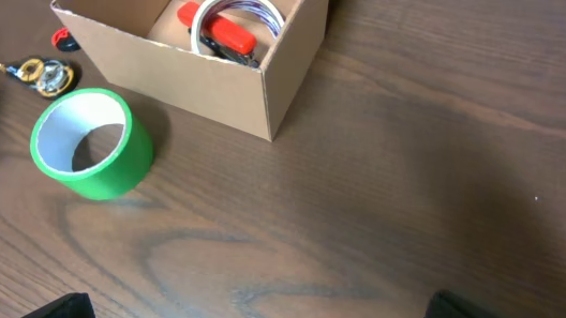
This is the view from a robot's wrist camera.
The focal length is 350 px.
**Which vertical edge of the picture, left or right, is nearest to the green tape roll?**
Left.

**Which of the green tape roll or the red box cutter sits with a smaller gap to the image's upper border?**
The red box cutter.

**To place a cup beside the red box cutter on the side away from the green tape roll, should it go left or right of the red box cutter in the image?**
Right.

